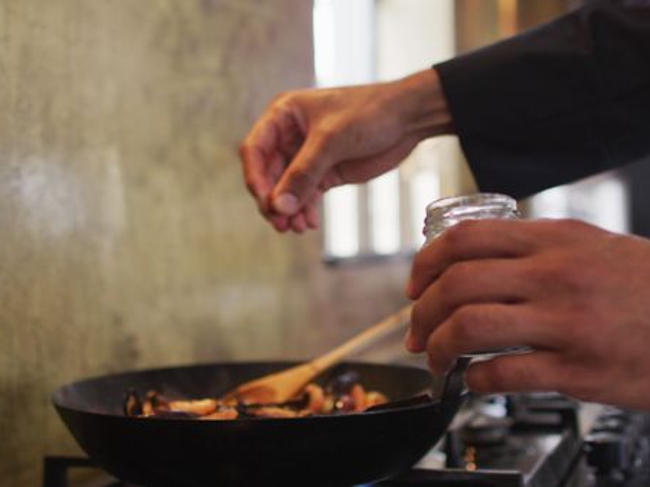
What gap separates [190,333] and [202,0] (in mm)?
526

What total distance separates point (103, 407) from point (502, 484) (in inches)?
17.3

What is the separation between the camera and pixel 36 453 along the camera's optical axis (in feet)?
3.72

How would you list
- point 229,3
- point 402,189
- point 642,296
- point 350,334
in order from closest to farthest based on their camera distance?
point 642,296 < point 229,3 < point 350,334 < point 402,189

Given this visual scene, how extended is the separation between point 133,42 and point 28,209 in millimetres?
327

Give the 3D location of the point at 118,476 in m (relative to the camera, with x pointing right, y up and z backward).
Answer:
(-0.18, -0.21, -0.84)

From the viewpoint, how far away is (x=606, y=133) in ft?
3.49

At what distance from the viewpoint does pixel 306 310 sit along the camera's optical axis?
6.00 feet

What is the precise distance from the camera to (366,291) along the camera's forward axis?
217 cm

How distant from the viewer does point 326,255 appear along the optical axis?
1.93m

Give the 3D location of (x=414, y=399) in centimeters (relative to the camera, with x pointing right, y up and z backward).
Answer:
(8, -14, -84)

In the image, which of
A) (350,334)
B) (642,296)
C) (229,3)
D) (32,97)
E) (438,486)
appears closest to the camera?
(642,296)

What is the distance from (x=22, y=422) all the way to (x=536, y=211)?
277cm

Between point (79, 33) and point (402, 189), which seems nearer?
point (79, 33)

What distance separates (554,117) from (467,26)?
6.52 feet

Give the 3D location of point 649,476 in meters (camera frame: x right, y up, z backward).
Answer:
(0.38, -0.27, -1.08)

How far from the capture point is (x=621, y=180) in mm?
4340

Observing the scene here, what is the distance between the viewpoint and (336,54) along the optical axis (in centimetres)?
240

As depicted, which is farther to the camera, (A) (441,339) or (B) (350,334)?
(B) (350,334)

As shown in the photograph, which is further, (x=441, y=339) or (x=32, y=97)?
(x=32, y=97)

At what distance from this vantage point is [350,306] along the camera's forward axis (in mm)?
2070

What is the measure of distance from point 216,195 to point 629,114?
0.71m

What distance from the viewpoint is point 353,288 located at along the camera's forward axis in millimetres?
2091
